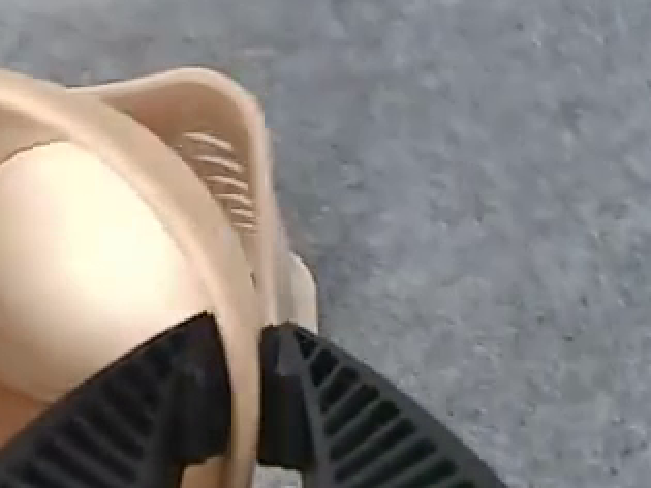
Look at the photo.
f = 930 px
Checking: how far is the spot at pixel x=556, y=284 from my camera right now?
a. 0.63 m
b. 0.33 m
b. 0.33 m
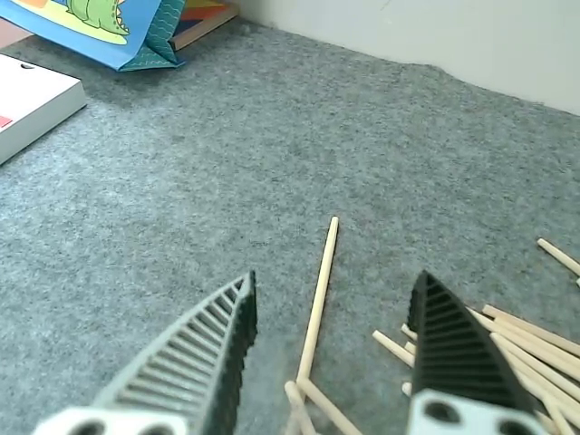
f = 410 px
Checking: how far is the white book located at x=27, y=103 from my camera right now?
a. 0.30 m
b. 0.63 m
a. 0.30 m
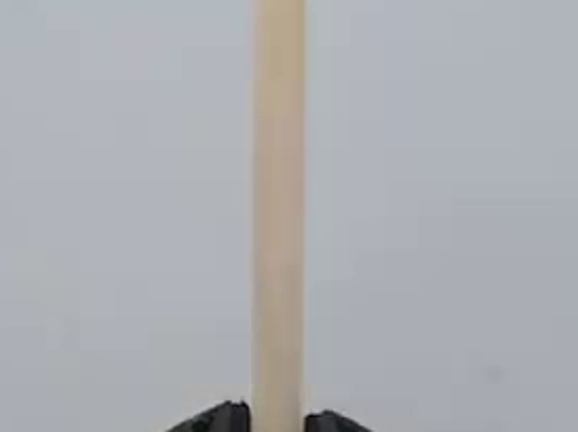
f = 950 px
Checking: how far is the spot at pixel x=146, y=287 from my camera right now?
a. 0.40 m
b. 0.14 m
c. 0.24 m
a. 0.40 m
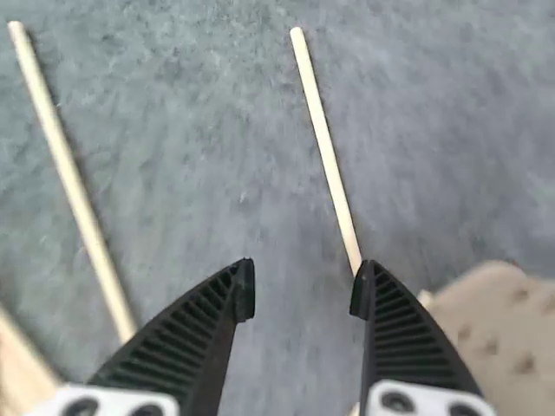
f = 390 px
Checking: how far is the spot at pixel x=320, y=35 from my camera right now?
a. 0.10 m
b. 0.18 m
b. 0.18 m
